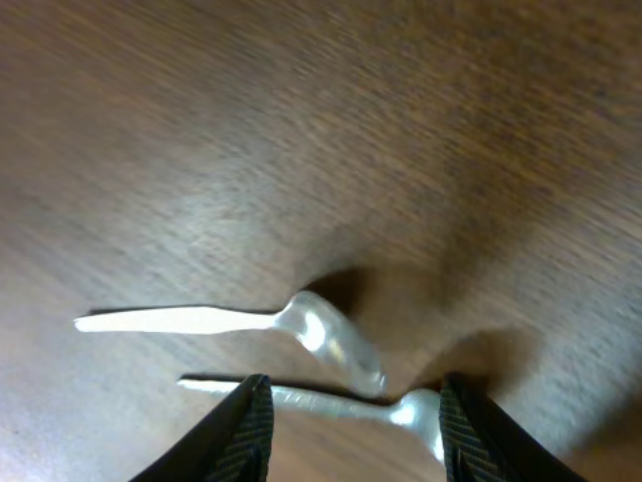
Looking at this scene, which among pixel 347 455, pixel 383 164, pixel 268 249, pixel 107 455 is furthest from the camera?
pixel 107 455

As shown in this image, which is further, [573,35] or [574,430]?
[574,430]

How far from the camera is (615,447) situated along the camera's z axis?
0.10 metres

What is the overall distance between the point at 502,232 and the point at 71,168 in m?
0.13

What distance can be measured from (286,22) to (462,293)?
7.1cm

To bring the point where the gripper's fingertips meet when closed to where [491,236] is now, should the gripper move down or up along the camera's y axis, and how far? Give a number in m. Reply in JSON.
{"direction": "up", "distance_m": 0.035}

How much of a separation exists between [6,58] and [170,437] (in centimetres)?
15.6

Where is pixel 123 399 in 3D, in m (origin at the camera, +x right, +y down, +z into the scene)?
(-0.088, 0.071, 0.201)

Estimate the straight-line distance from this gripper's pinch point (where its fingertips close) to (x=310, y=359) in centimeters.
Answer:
4.0

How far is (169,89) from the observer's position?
0.11 metres

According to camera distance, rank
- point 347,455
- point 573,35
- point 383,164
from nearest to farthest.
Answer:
point 573,35, point 383,164, point 347,455

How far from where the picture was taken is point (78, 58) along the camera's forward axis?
12.2 centimetres

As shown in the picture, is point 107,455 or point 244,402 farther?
point 107,455

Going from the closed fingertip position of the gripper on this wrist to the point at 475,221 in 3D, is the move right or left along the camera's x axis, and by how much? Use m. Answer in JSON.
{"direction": "right", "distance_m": 0.025}

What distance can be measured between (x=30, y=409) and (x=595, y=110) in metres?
0.30

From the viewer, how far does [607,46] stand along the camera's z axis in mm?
67

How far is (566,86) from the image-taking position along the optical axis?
7.2 centimetres

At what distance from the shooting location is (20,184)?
0.16 metres

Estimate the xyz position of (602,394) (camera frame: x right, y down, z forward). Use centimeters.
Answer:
(6.5, 3.5, 9.4)

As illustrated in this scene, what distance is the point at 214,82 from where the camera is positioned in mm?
106

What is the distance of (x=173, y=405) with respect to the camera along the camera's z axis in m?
0.18

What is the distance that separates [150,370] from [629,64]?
0.18 meters

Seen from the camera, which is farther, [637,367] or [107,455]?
[107,455]

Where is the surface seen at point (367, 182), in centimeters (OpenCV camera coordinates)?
(1.1, -1.3, 9.9)

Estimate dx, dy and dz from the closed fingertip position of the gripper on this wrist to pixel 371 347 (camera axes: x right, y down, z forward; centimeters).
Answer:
(0.6, -0.4, 2.5)

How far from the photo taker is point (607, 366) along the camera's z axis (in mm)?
91

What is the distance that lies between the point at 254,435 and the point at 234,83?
0.08m
